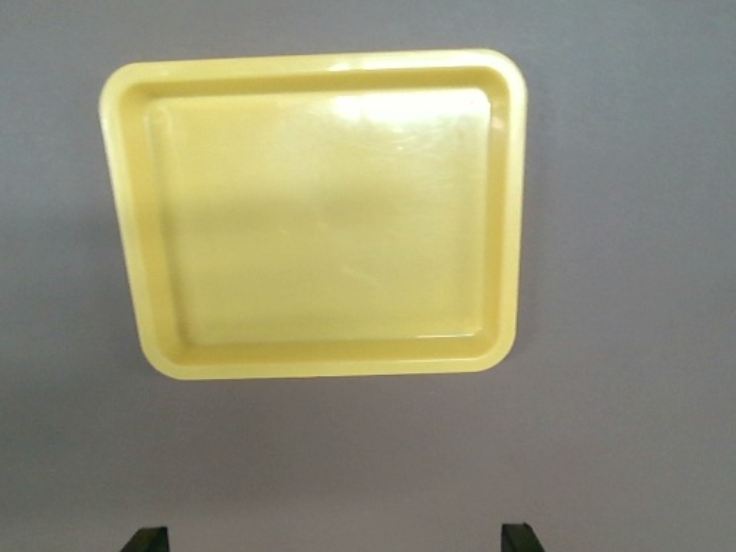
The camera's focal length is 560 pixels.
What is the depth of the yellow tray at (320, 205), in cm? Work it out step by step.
True span ≈ 33.2 cm
Edge pixels: (119, 222), (520, 208)
Span in pixels = √((520 - 119)² + (222 - 208)²) = 401 px
Depth = focal length · true span / span in pixels = 560 · 33.2 / 401 = 46.4 cm
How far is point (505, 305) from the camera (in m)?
0.484
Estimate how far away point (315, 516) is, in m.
0.588
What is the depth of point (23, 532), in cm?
60.3
